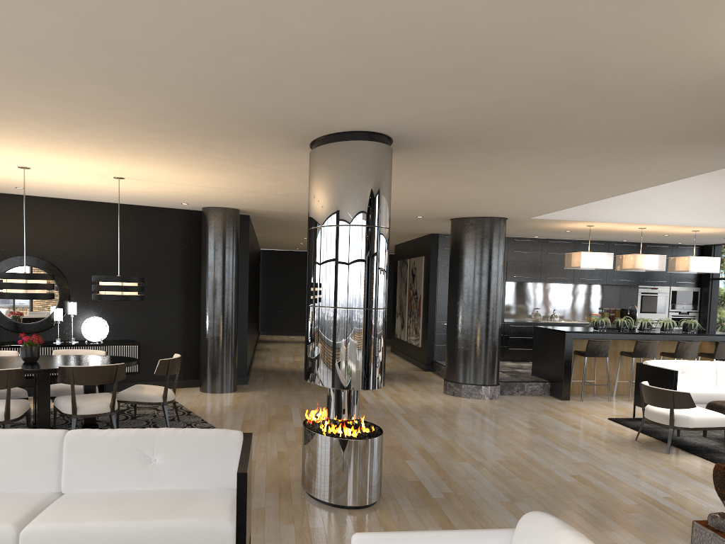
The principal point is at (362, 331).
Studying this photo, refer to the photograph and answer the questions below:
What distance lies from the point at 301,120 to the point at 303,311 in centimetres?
1614

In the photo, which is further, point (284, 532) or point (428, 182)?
point (428, 182)

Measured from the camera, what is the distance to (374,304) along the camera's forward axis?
452 centimetres

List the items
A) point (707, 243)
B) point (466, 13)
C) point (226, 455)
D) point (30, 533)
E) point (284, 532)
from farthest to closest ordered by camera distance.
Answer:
1. point (707, 243)
2. point (284, 532)
3. point (226, 455)
4. point (30, 533)
5. point (466, 13)

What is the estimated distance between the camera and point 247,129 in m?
4.47

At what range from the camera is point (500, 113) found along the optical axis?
387 centimetres

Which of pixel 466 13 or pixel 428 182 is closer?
pixel 466 13

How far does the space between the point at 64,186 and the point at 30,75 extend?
450 cm

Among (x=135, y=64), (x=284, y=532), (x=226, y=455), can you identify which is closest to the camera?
(x=135, y=64)

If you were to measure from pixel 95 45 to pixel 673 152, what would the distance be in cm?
407

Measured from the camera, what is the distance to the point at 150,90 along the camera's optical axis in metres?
3.61

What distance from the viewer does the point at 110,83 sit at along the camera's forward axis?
3.52 metres

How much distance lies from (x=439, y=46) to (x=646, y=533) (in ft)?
11.4

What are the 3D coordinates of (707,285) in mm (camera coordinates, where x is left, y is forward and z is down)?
(-7168, 12980, -972)

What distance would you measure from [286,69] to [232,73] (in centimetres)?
31

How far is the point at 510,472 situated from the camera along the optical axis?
570 centimetres

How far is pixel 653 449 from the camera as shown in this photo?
6708 millimetres

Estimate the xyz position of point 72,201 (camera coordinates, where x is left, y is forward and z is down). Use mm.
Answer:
(4031, 8691, -1812)

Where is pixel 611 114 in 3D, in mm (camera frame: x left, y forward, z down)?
(-1517, 3809, -1325)

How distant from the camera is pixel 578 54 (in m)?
2.87

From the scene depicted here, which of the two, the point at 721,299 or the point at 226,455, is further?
the point at 721,299

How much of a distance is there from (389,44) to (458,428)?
530 cm

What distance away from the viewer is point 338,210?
4.49m
